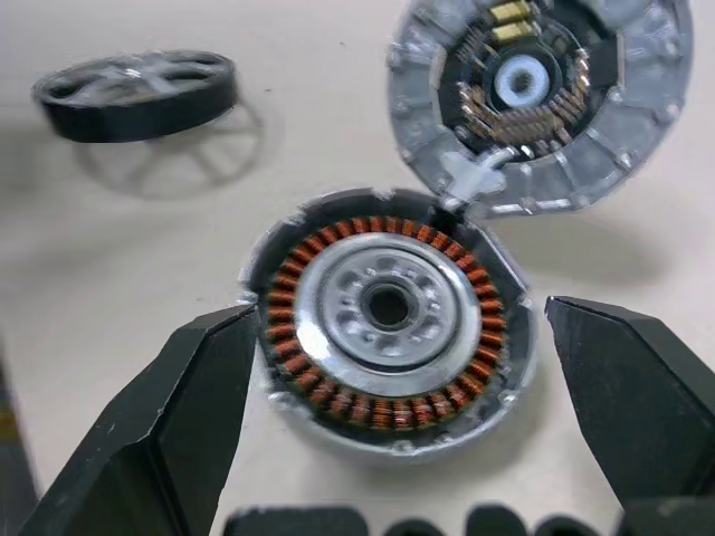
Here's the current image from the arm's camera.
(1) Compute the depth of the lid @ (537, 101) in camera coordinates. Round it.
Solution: 14 cm
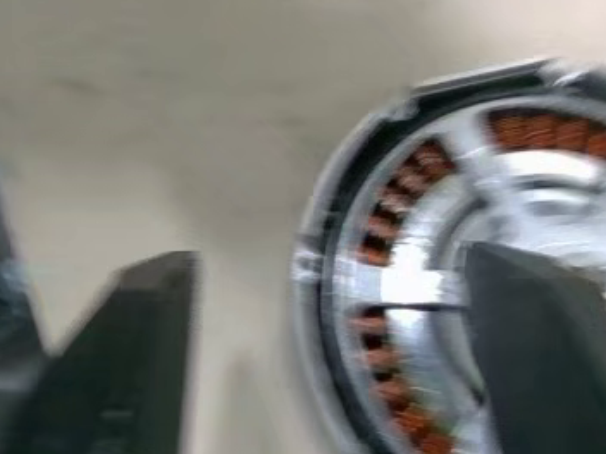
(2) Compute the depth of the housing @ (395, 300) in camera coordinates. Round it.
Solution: 13 cm
